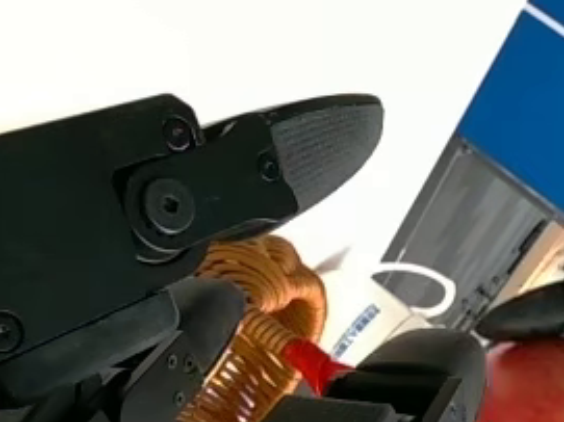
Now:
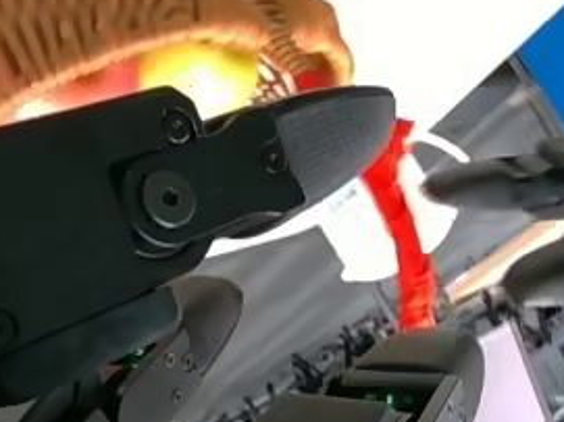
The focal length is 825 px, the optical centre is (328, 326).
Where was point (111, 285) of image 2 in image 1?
on the gripper
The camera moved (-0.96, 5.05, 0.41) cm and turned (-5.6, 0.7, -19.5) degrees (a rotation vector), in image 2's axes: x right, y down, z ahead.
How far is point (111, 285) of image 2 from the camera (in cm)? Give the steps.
In image 1: it moves with the camera, so can't triangulate
Depth by eye: about 8.6 cm
